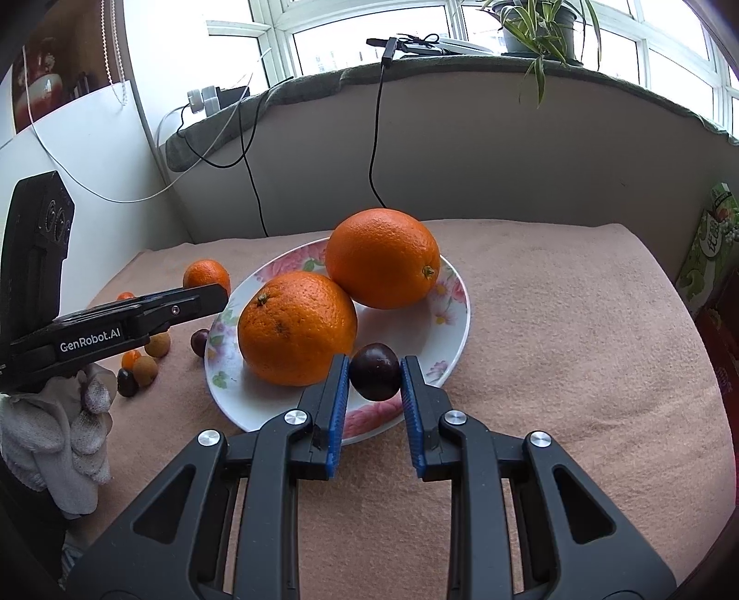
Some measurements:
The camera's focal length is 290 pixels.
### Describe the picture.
A gripper holds a small dark round fruit over a floral plate with two large orange fruits, on a pinkish cloth near a window.

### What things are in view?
Gripper, plate, orange fruits, small dark fruits, brown fruits, glove, cables, potted plant, cloth

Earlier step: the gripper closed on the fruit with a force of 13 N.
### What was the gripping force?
13 N

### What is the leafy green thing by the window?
A potted plant

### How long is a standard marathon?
A standard marathon is about 42.2 kilometres long.

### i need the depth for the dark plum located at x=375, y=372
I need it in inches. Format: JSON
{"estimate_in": 4.2}

